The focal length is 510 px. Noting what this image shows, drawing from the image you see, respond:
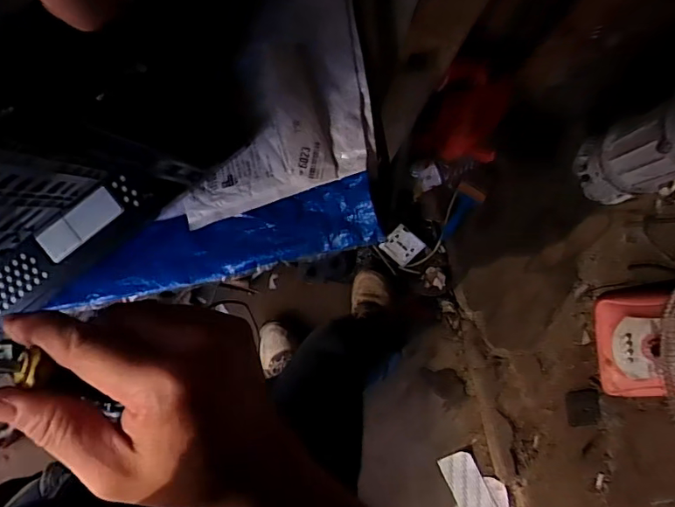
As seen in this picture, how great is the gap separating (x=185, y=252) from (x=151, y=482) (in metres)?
0.288

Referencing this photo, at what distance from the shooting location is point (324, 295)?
4.298ft

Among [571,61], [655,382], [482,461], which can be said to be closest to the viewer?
[655,382]

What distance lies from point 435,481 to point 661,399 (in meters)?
0.547

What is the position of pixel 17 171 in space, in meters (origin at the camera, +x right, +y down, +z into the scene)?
(-0.207, -0.053, 0.331)

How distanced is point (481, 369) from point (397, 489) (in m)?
0.367

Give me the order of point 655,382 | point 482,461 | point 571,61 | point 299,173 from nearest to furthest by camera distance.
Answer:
point 299,173
point 655,382
point 571,61
point 482,461

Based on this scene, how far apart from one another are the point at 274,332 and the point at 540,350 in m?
0.642

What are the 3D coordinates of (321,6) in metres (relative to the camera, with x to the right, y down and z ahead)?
(-0.015, -0.230, 0.477)

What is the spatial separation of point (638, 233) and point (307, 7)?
1.212 meters

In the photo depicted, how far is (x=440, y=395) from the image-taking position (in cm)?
128.9

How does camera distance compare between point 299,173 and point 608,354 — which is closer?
point 299,173

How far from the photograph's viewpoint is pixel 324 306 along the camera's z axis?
1317mm

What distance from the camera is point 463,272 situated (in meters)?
1.278

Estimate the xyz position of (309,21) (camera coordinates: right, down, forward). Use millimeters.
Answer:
(-26, -216, 479)

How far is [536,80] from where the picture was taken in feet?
4.022

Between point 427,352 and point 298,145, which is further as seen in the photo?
point 427,352

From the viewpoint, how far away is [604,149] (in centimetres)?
120.5

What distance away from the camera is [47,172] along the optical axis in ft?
1.185

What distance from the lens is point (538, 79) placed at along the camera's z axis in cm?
121.9

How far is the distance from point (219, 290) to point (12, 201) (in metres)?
0.990

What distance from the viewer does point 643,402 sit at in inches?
43.13
